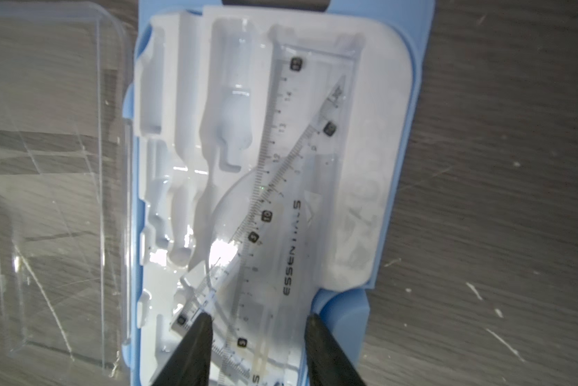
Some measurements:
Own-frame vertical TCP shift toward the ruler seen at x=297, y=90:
up
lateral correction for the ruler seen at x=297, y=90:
right by 1cm
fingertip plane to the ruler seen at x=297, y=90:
2cm
